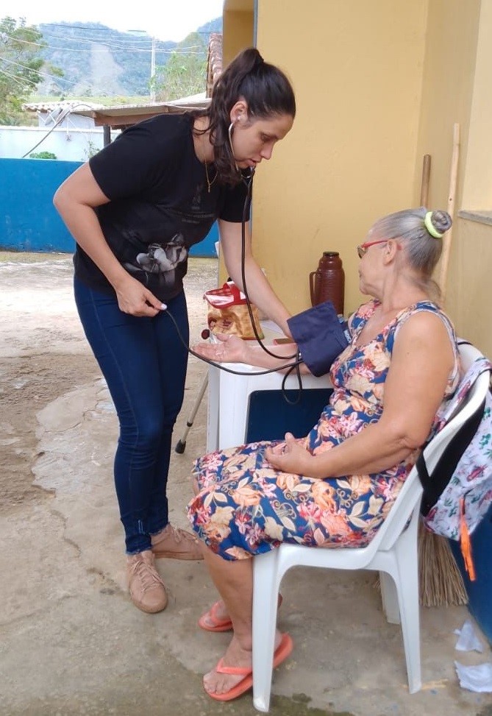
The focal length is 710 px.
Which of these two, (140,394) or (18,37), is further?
(18,37)

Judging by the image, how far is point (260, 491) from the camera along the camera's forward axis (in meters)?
1.67

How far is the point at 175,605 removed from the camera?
7.09 ft

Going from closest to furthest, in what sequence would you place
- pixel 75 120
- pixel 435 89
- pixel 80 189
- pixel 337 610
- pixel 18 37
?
pixel 80 189, pixel 337 610, pixel 435 89, pixel 75 120, pixel 18 37

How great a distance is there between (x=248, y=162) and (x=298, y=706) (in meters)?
1.39

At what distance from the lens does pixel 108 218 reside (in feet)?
6.25

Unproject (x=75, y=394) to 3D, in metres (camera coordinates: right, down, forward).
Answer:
(-0.97, 0.21, 4.04)

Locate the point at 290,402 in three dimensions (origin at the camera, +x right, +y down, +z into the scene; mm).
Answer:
(136, 136, 2143)

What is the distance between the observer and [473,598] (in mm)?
2064

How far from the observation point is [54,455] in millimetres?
3230

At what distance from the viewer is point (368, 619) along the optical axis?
2098 millimetres

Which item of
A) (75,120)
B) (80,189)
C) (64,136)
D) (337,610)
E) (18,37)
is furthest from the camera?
(18,37)

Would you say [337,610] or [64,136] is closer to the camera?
[337,610]

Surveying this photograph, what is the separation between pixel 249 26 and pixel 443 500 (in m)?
5.27

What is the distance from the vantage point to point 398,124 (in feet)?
9.52

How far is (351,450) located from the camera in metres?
1.61

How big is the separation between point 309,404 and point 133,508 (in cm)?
68

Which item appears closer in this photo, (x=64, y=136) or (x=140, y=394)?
(x=140, y=394)

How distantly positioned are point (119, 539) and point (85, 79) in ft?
260

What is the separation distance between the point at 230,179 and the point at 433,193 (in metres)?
1.13

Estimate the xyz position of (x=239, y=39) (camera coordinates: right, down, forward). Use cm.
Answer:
(-6, -265, 588)

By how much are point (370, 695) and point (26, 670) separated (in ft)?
2.95

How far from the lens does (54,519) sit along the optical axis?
2.66 m
